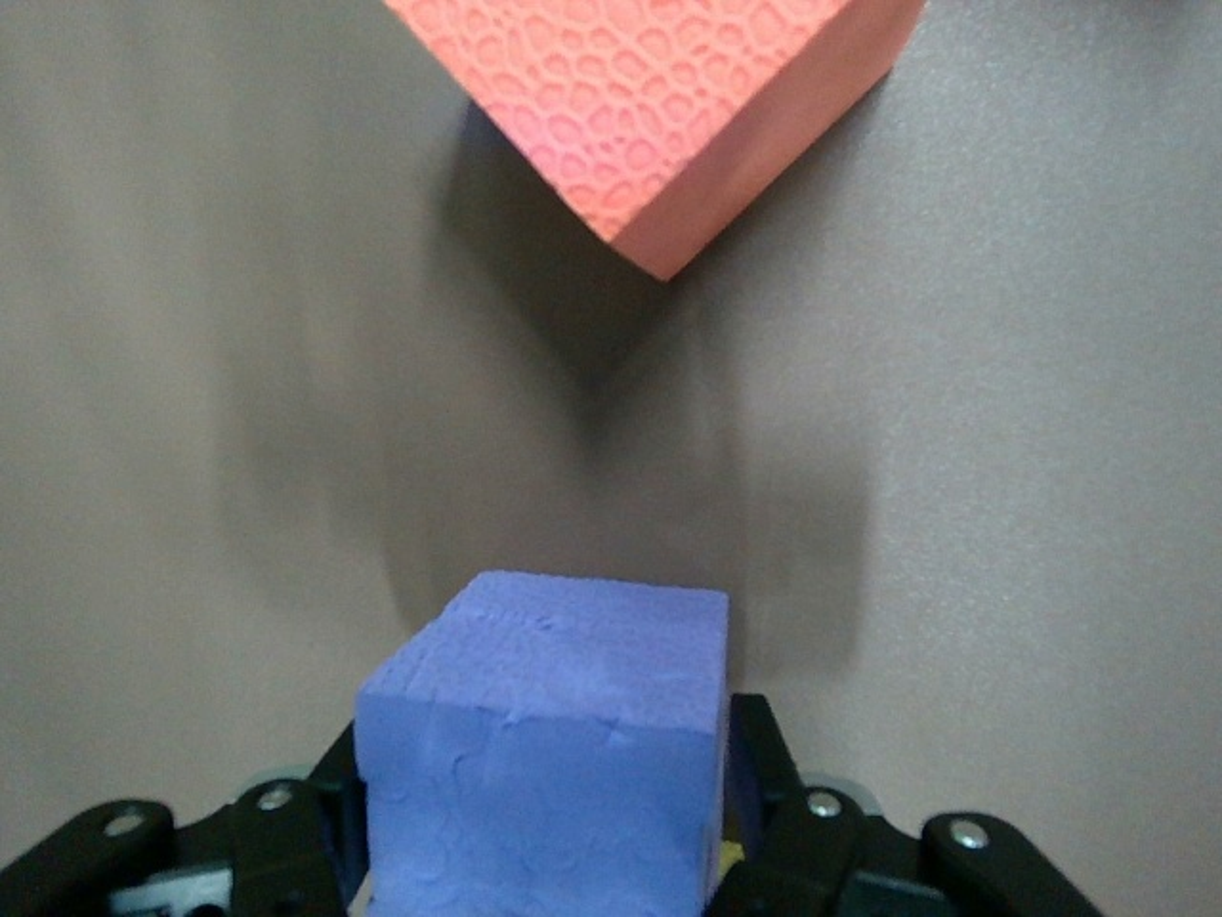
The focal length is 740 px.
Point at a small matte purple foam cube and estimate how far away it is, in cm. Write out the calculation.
Location: (541, 740)
Endpoints: (358, 744), (722, 744)
Span in the image = 722 - 358 = 364 px
Real span: about 5.9 cm
Depth = focal length * real span / span in the image = 740 * 5.9 / 364 = 12.0 cm
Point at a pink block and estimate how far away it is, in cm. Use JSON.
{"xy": [659, 113], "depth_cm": 9.1}
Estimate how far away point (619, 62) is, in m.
0.090
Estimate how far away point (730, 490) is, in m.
0.159
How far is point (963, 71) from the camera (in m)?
0.136
